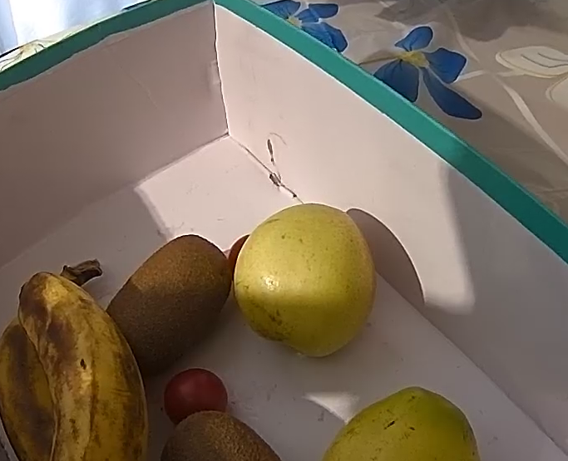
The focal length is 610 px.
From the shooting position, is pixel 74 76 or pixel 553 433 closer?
pixel 553 433

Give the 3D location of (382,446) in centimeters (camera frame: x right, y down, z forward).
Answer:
(3.1, 7.0, 19.2)

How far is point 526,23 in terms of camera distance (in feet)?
1.536

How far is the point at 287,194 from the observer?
35.3cm

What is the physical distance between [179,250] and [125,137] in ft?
0.329

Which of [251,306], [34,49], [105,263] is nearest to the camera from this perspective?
[251,306]

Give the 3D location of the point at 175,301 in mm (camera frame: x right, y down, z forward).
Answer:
(-48, 30, 269)

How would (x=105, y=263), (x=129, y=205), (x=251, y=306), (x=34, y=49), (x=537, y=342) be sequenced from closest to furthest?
1. (x=537, y=342)
2. (x=251, y=306)
3. (x=105, y=263)
4. (x=129, y=205)
5. (x=34, y=49)

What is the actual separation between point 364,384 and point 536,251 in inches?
4.23

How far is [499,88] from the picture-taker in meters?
0.411

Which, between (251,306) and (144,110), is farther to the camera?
(144,110)

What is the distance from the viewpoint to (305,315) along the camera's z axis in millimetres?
248

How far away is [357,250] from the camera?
0.256m

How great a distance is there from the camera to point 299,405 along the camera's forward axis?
266 mm

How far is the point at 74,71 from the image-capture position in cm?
30.1

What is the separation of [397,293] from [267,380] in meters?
0.078

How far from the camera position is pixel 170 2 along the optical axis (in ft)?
1.018

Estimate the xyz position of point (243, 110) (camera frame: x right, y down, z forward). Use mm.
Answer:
(-25, -70, 356)

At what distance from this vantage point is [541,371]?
8.88 inches

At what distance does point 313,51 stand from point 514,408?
7.14 inches

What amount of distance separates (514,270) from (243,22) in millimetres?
185

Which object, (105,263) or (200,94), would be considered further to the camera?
(200,94)

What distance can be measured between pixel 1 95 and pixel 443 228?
22.0 centimetres
